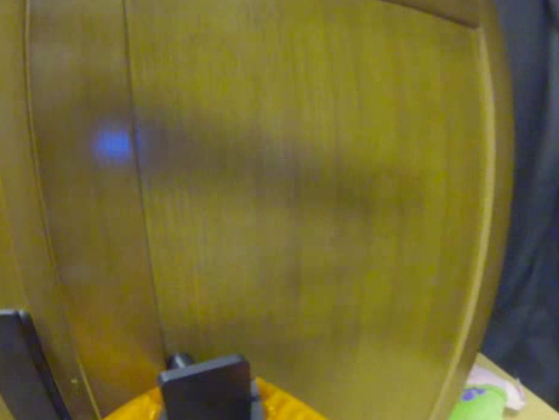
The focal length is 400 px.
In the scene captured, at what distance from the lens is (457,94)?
19.7 cm

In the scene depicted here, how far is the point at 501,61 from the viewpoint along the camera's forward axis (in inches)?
8.14

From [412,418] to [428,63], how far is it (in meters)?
0.306

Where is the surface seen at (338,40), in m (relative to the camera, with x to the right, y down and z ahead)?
(0.029, -0.085, 0.156)

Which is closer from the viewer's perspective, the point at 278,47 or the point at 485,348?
the point at 278,47

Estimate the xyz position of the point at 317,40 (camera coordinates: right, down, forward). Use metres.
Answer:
(0.019, -0.082, 0.152)

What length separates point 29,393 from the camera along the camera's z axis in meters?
0.147

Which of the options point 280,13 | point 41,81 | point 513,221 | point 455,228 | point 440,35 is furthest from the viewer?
point 513,221

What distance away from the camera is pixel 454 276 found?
9.24 inches

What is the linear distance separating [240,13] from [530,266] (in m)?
1.013

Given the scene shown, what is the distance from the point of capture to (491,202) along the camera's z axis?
0.226 m

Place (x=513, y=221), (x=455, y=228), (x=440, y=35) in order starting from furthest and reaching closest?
1. (x=513, y=221)
2. (x=455, y=228)
3. (x=440, y=35)

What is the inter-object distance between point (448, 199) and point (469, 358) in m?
0.173

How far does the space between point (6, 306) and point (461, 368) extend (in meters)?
0.335

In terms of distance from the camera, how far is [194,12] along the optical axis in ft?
0.411

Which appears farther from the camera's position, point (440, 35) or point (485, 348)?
point (485, 348)

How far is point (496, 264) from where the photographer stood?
9.81 inches

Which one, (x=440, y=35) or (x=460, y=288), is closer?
(x=440, y=35)

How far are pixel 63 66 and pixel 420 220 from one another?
18.9 centimetres

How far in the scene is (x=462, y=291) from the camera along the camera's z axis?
0.805 feet

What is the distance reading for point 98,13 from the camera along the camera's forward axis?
0.344 ft

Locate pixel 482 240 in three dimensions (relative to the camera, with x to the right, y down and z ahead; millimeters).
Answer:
(139, 21, 236)
